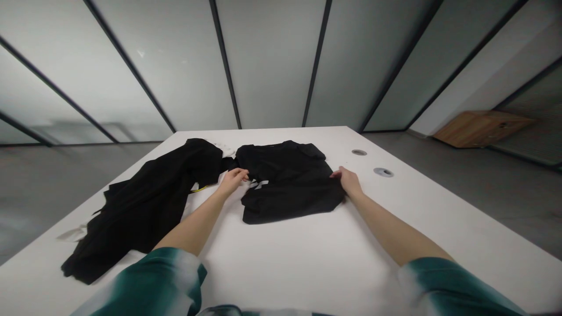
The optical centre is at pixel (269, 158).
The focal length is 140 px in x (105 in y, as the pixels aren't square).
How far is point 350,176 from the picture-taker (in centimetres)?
42.4

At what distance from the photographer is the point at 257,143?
0.78m

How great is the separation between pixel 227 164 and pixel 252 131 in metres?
0.47

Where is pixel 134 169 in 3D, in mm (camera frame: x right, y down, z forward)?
(-591, 64, 598)

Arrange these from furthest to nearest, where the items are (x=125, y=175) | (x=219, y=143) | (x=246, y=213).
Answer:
(x=219, y=143) → (x=125, y=175) → (x=246, y=213)

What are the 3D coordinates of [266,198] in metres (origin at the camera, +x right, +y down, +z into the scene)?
(-0.006, 0.146, 0.383)

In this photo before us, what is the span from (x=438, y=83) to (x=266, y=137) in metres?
2.96

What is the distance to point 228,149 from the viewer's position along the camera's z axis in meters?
0.72

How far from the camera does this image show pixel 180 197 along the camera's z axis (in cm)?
41.3

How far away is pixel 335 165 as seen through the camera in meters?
0.59

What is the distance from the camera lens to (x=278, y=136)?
33.00 inches

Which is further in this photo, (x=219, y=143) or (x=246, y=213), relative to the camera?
(x=219, y=143)

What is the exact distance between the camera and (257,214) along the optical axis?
367mm

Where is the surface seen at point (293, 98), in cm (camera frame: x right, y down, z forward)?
(33.7, -107.5, 184.7)

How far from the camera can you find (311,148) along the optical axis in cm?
69.9

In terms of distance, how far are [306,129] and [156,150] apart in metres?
0.89

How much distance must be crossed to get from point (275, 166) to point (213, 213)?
11.95 inches

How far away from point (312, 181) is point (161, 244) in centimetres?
43.9

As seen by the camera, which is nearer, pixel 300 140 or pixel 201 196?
pixel 201 196

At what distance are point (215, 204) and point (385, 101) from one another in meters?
2.70

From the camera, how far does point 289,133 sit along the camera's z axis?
0.88 meters

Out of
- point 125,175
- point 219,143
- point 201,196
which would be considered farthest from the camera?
point 219,143

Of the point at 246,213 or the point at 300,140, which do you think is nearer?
the point at 246,213
